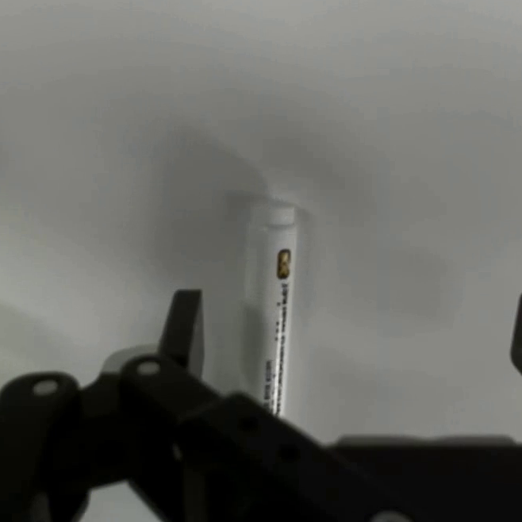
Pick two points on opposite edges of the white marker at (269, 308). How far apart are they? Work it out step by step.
True size ≈ 1.4 cm
Endpoints: (246, 307), (291, 310)
Size in pixels = √((291 - 246)² + (310 - 307)²) = 45 px
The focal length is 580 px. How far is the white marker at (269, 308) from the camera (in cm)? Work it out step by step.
Depth = focal length · true size / size in pixels = 580 · 1.4 / 45 = 18.0 cm
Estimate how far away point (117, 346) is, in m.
0.194
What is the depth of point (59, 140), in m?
0.176
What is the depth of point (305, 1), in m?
0.160
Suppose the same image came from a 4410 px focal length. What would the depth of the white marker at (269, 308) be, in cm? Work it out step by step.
Depth = focal length · true size / size in pixels = 4410 · 1.4 / 45 = 137.2 cm
